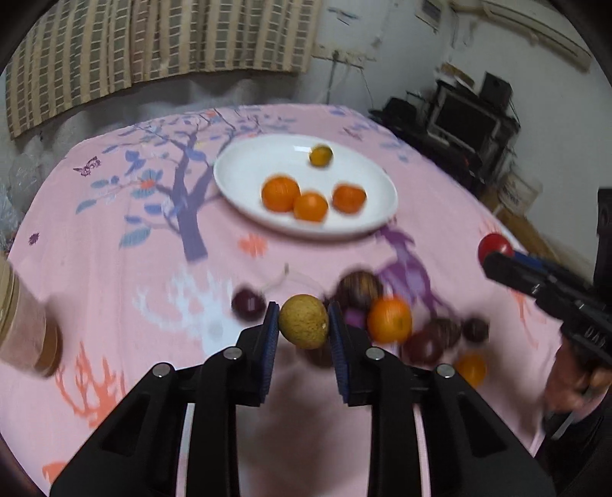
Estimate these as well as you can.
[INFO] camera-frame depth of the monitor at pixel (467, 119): 101.1 centimeters
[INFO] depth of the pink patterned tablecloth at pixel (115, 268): 18.2 centimeters
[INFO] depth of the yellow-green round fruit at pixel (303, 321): 10.1 centimeters
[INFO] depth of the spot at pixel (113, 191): 25.4 centimeters
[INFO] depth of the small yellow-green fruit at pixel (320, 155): 34.7 centimeters
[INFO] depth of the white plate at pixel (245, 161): 32.6 centimeters
